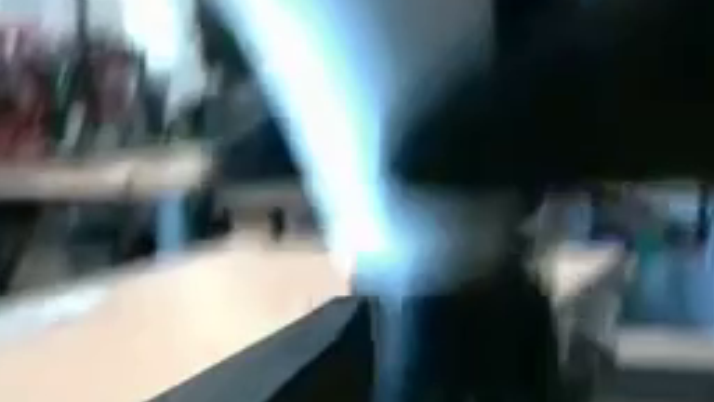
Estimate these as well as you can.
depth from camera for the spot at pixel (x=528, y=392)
15.5 centimeters
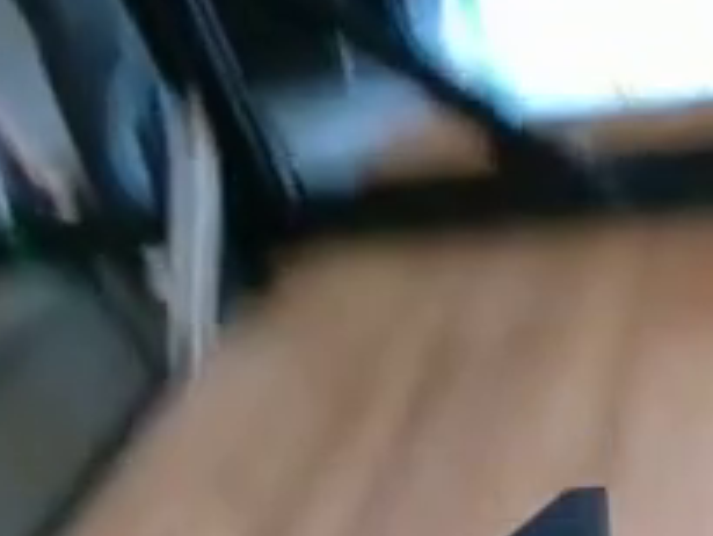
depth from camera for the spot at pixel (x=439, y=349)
60.5 centimeters
